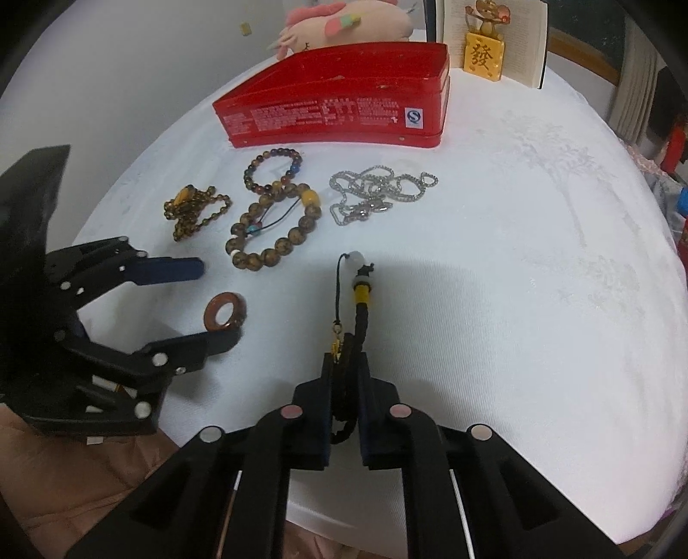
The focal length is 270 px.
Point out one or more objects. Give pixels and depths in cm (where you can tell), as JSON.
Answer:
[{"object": "white table", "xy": [494, 280], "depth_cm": 13.5}, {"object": "yellow figurine", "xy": [483, 51]}, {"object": "open book", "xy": [522, 38]}, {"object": "black braided cord pendant", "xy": [362, 296]}]

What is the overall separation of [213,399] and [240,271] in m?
0.087

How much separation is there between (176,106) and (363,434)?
940 millimetres

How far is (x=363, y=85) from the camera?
166mm

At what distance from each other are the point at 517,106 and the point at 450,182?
242 millimetres

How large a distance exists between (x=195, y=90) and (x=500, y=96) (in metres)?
0.834

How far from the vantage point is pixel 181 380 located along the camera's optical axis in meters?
0.143

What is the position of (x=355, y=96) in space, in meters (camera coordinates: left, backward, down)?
(-0.010, -0.178, -0.167)

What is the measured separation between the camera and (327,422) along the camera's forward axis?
0.078 meters

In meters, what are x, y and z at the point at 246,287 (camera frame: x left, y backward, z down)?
(0.064, -0.165, -0.004)

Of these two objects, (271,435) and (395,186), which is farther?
(395,186)

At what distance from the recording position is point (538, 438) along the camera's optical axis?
0.298 ft

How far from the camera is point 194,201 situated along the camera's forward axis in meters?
0.223

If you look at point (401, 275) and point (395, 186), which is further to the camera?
point (395, 186)

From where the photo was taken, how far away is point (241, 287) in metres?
0.166

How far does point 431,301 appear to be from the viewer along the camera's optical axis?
13.7 centimetres

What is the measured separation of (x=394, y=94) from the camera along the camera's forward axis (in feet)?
0.543

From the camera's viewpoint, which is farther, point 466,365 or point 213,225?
point 213,225
